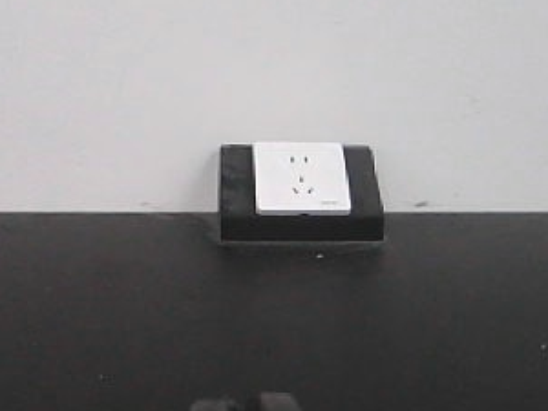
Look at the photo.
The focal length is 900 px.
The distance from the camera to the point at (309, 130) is eighty-seven centimetres.
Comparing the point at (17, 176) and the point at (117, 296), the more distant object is the point at (17, 176).
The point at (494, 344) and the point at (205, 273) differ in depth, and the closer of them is the point at (494, 344).
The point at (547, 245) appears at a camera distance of eighty-one centimetres.
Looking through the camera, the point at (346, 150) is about eighty-six centimetres away.
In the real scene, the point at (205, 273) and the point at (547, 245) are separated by thirty-one centimetres, point to point.
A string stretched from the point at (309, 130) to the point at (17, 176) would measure twenty-eight centimetres.
